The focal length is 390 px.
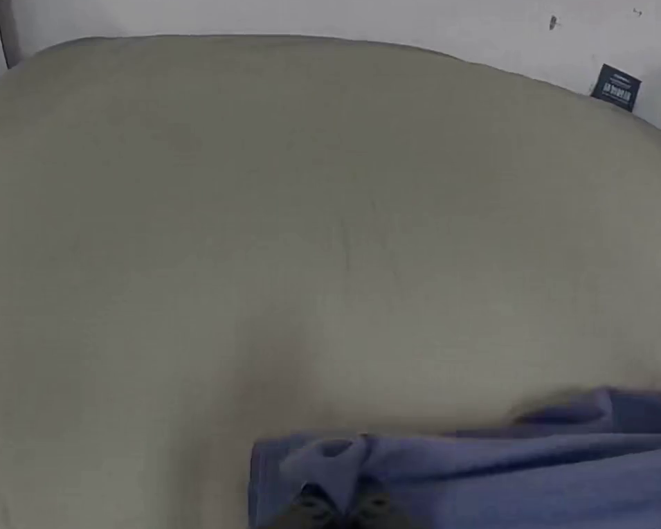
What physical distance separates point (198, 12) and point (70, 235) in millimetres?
893

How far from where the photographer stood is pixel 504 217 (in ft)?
1.348

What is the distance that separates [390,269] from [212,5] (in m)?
0.983

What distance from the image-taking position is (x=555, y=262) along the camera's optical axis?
0.369m

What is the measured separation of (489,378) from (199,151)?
387mm

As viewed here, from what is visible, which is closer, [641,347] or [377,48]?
[641,347]

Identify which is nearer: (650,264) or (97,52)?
(650,264)

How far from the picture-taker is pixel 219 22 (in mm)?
931

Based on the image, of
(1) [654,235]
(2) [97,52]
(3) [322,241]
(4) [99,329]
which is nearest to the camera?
(4) [99,329]

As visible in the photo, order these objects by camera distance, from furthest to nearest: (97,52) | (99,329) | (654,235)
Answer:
(97,52) > (654,235) > (99,329)

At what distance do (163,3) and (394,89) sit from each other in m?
0.737

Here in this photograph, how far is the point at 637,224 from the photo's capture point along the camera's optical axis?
460 mm

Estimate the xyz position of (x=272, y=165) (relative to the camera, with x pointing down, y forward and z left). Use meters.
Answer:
(-0.110, 0.427, 0.064)

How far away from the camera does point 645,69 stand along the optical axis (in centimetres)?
92.4

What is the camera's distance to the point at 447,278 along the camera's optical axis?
1.088 ft

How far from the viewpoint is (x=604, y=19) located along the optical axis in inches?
33.41

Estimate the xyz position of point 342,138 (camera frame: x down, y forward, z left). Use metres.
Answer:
(-0.161, 0.490, -0.014)

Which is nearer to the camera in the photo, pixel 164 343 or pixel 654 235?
pixel 164 343

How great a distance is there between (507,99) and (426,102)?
247 mm

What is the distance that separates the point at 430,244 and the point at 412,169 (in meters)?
0.134

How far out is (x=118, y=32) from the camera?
3.036 feet

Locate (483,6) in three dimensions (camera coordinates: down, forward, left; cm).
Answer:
(-72.0, 88.6, -40.1)

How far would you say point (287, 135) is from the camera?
0.482m
